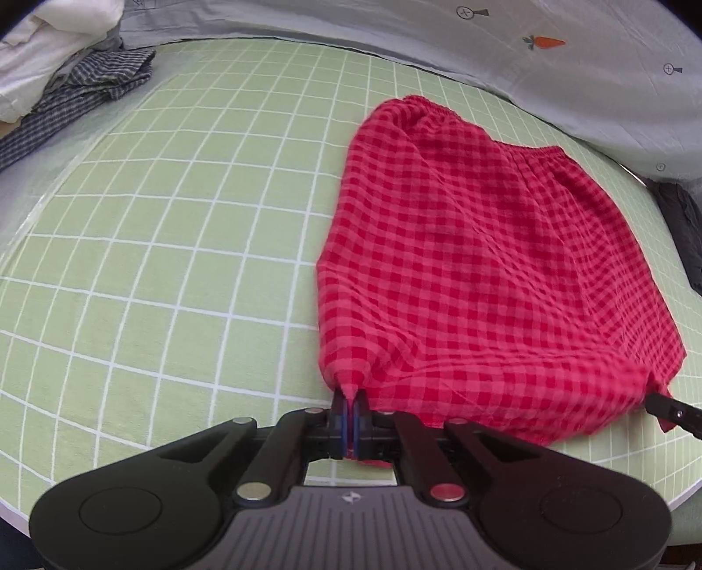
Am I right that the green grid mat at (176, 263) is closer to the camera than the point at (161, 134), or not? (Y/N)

Y

